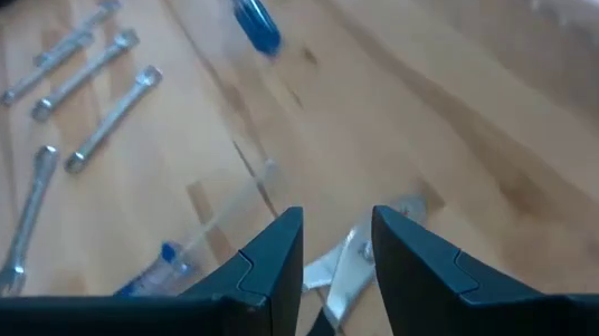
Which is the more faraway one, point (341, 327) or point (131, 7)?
Point (131, 7).

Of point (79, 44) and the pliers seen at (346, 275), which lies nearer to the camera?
The pliers seen at (346, 275).

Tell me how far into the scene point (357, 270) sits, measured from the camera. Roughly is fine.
About 8 in.

